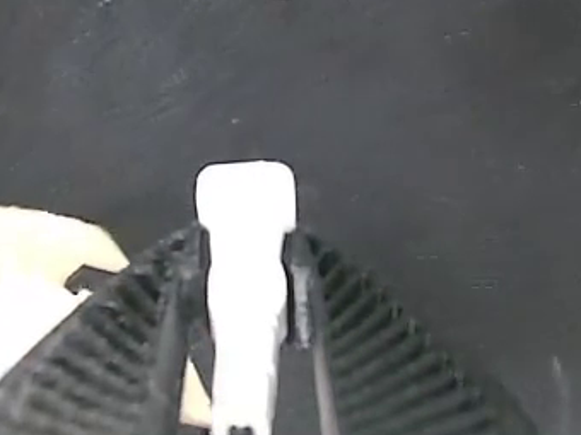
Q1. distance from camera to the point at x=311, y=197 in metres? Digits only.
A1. 0.221

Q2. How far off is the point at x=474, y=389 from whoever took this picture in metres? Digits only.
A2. 0.096

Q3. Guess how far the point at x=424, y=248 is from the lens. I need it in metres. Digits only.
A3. 0.232

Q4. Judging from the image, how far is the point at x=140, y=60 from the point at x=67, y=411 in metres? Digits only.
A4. 0.127

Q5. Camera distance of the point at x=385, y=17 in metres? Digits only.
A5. 0.199

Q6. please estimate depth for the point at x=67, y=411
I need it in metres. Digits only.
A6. 0.091

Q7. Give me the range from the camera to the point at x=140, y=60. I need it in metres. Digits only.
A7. 0.200

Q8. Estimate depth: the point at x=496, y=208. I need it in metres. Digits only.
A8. 0.227

